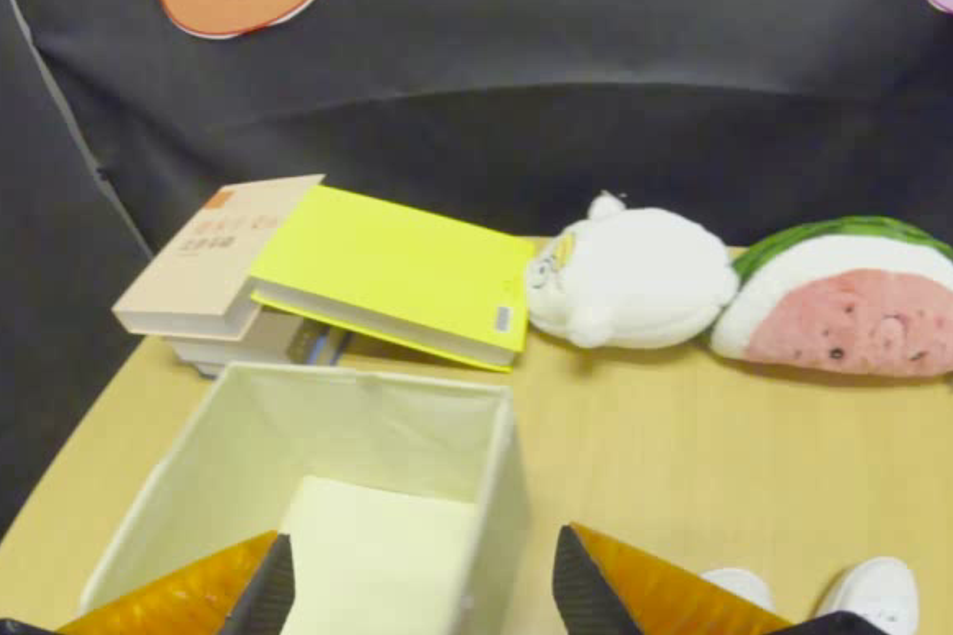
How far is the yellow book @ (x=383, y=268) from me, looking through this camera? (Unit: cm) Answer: I'd estimate 51.3 centimeters.
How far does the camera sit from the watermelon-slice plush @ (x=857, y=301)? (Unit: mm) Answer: That's 317 millimeters.
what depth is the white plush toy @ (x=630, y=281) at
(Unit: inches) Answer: It's 16.3 inches away.
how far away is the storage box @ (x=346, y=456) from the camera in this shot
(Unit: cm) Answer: Maybe 39.7 centimeters.
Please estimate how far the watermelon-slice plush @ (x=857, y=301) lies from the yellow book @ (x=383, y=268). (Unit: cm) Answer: I get 43.8 centimeters.
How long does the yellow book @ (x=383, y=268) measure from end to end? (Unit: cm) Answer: around 26.7 centimeters
